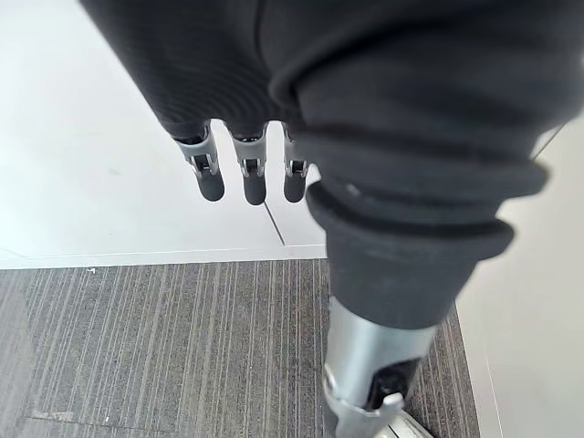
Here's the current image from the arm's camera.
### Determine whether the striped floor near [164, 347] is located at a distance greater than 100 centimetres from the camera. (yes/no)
no

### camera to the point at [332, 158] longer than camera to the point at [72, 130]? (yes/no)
no

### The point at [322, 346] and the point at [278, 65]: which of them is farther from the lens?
the point at [322, 346]

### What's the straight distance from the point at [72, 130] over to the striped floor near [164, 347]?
56.4 centimetres

